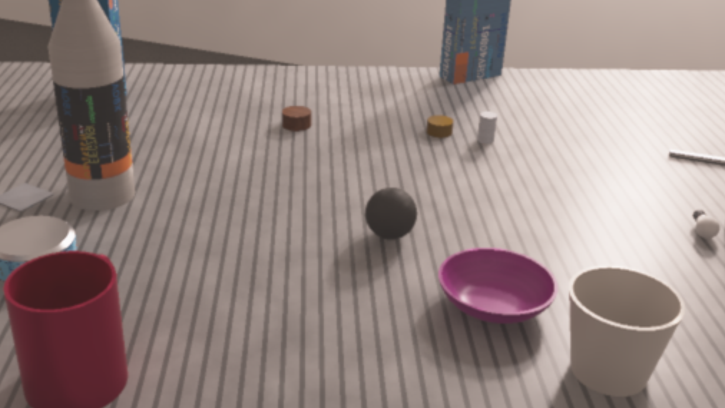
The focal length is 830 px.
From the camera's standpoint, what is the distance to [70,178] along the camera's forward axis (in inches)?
36.56

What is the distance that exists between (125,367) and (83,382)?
4.8cm

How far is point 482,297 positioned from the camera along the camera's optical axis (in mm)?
818

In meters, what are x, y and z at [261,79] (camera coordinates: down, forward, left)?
(-0.201, 1.327, 0.163)

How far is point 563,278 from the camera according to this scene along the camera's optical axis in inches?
33.89

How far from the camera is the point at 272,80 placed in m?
1.323

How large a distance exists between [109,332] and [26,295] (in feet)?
0.270

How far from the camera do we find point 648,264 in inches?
35.11

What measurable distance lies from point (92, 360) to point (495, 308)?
1.228ft

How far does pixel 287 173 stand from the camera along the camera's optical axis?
1.039m

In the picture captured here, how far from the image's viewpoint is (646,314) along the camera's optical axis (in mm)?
733

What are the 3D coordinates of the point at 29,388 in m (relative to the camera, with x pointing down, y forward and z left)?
(0.147, 0.649, 0.264)

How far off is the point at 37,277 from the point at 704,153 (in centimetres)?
87.2

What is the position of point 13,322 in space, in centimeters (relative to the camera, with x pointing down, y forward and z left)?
(9.1, 62.2, 26.6)

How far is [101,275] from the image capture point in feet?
2.225

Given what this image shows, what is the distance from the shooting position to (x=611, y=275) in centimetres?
73.8
